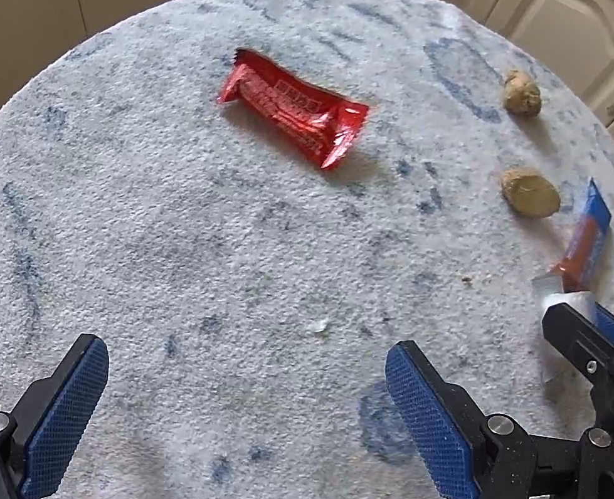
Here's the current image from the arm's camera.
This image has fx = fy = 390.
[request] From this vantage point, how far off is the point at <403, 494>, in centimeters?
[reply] approx. 13.4 cm
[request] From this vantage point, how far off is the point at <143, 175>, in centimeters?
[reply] approx. 15.9 cm
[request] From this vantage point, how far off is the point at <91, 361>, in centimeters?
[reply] approx. 9.4 cm
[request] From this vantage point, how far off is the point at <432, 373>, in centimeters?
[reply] approx. 10.1 cm
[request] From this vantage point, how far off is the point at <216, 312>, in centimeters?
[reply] approx. 14.5 cm
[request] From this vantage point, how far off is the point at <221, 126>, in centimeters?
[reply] approx. 17.7 cm
